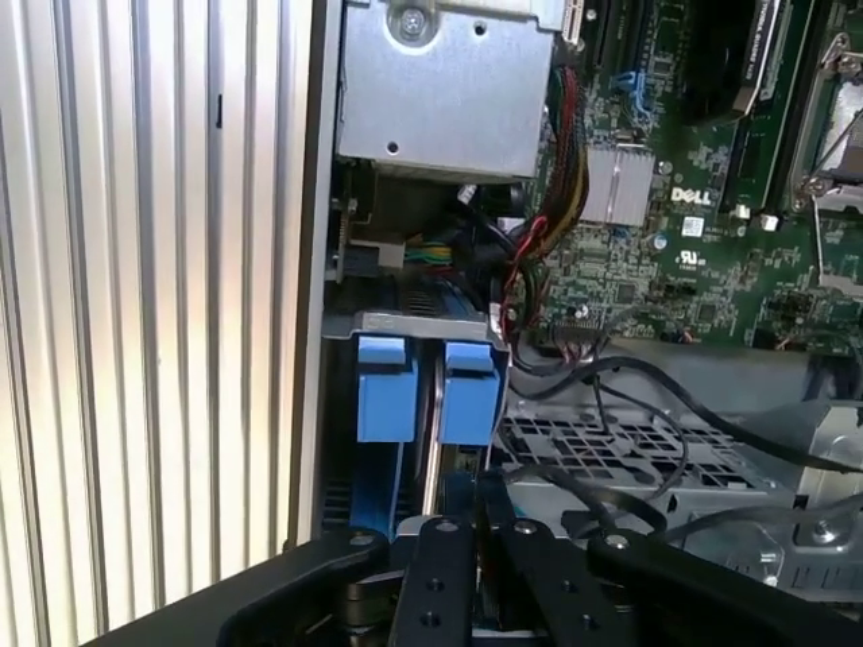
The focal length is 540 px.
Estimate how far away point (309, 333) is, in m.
0.171
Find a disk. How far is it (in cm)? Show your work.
Position in the image: (471, 391)
Endpoints: (469, 445), (474, 344)
Apparent size = √((474 - 469)² + (445 - 344)²) = 101 px
Physical size ≈ 3.9 cm
Distance = focal length · physical size / apparent size = 540 · 3.9 / 101 = 20.9 cm
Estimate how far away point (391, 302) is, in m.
0.213
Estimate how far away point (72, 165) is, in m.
0.305
